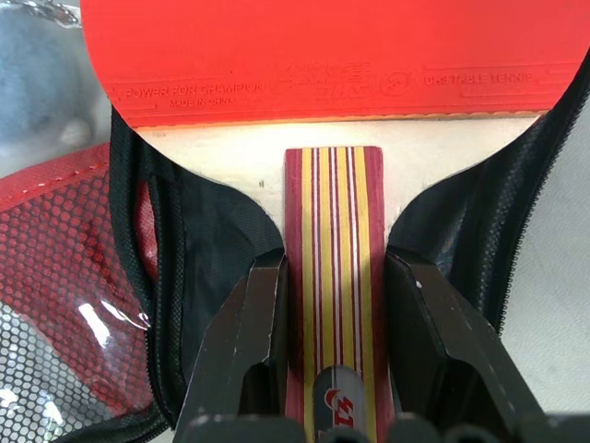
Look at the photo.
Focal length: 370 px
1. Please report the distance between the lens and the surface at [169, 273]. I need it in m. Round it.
0.13 m from the camera.
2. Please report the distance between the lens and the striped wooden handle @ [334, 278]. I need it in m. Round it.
0.09 m from the camera.
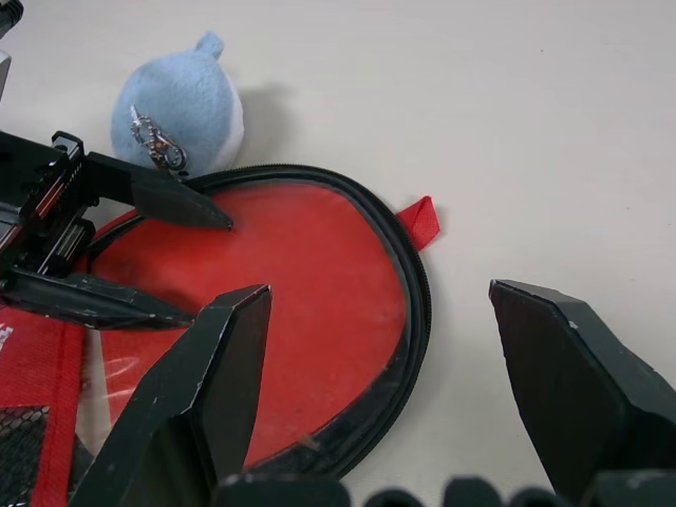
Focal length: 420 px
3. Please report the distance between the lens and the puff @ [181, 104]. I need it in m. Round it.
0.21 m from the camera.
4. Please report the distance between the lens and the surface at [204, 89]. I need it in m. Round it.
0.21 m from the camera.
